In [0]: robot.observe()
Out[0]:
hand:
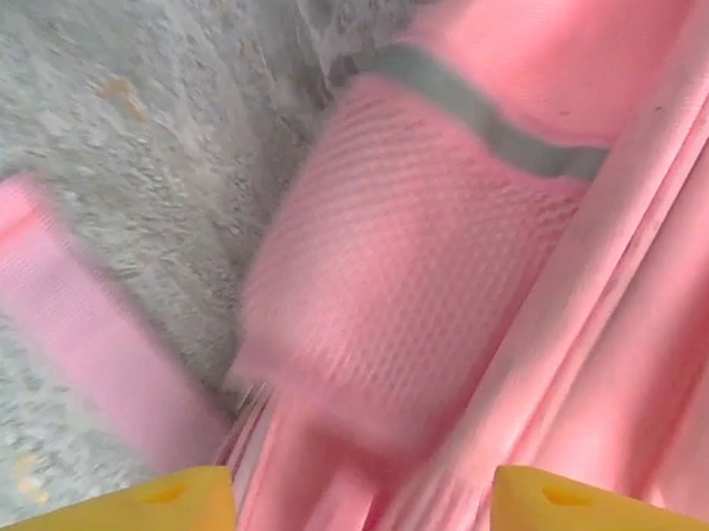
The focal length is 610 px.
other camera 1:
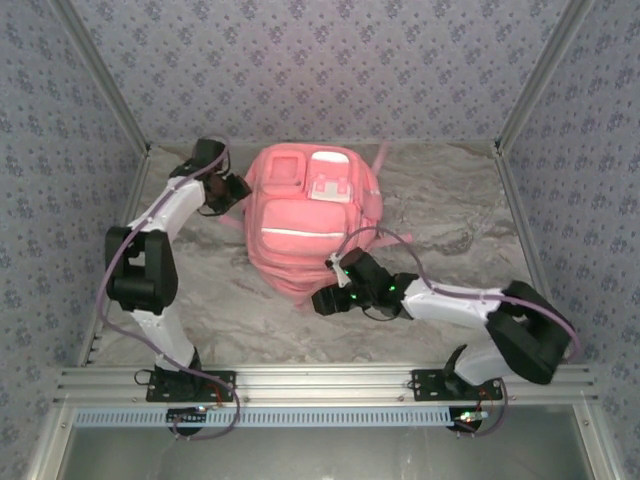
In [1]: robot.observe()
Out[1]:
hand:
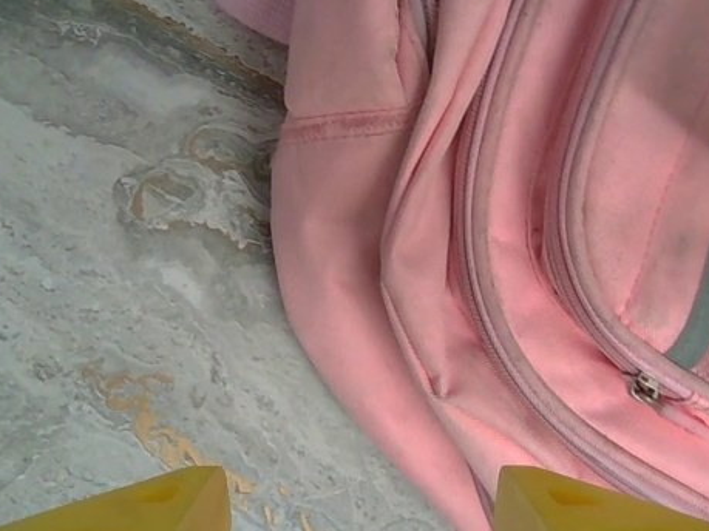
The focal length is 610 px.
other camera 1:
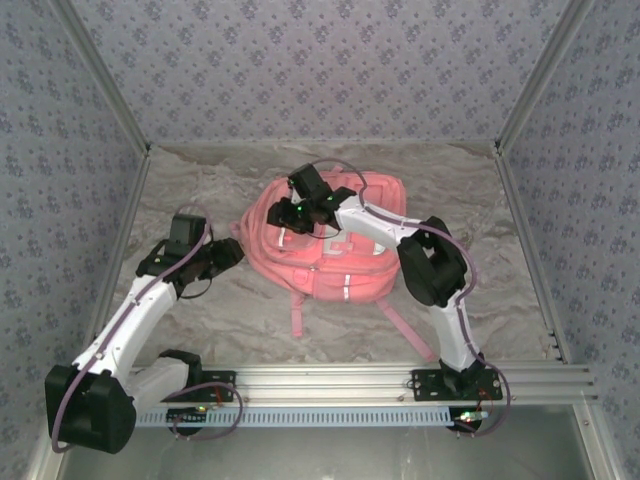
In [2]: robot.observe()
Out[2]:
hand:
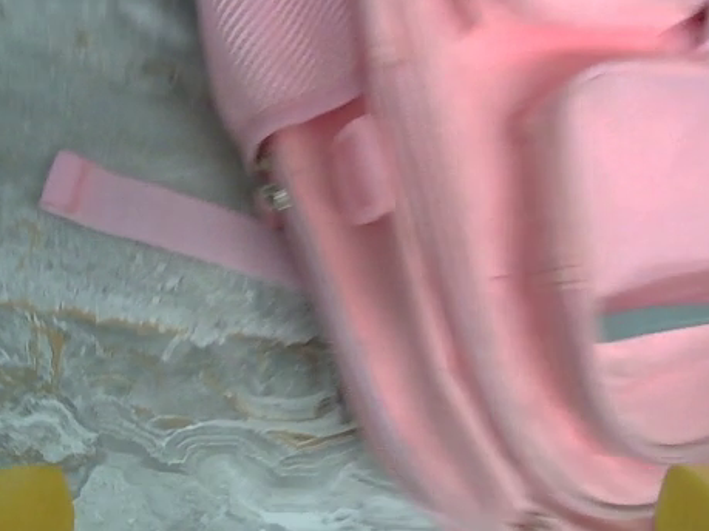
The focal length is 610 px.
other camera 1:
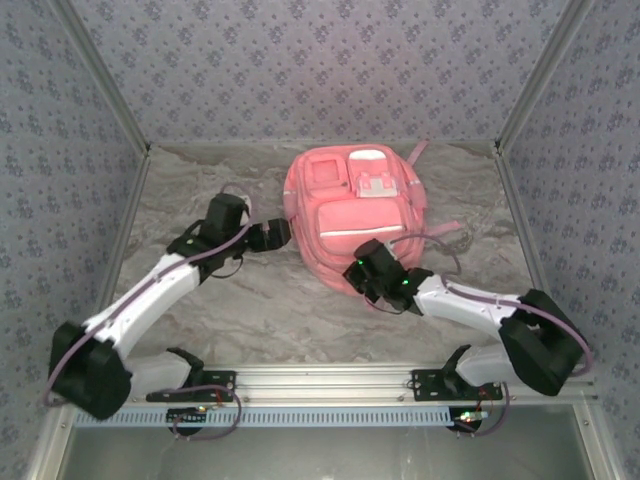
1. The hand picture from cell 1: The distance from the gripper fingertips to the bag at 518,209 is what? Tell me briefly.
Something like 11.6 cm.
